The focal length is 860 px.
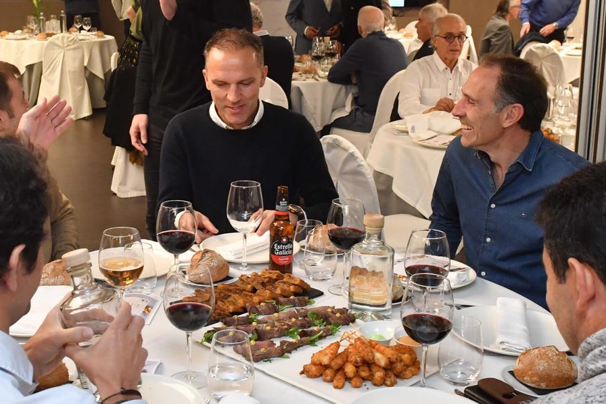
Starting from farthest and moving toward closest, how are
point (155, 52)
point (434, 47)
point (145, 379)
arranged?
point (434, 47)
point (155, 52)
point (145, 379)

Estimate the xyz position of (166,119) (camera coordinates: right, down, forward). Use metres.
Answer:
(-0.64, -0.38, 3.93)

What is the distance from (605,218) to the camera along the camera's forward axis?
128cm

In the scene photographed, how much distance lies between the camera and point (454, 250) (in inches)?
122

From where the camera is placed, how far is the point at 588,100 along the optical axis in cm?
381

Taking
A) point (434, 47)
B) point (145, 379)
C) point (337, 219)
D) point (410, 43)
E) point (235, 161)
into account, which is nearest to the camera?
point (145, 379)

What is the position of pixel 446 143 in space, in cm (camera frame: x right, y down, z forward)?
(75, -31, 463)

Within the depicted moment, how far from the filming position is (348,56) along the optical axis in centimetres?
638

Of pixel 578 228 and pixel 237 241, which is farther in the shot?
pixel 237 241

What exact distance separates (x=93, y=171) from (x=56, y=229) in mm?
4607

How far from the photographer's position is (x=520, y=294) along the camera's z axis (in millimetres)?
2653

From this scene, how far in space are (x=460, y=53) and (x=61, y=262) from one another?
157 inches

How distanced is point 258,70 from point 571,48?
861 centimetres

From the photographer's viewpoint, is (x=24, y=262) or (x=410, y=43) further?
(x=410, y=43)

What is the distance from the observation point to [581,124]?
3879mm

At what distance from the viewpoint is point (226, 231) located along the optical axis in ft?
10.6

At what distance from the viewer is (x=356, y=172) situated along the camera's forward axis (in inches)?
146

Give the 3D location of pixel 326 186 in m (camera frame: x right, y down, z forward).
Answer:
(0.08, -0.06, 3.20)

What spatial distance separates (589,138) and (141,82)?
2.04m

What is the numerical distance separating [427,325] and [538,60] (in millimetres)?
8772

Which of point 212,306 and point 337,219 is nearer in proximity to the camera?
point 212,306

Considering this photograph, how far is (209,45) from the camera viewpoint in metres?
3.00

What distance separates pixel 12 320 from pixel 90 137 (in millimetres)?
8106
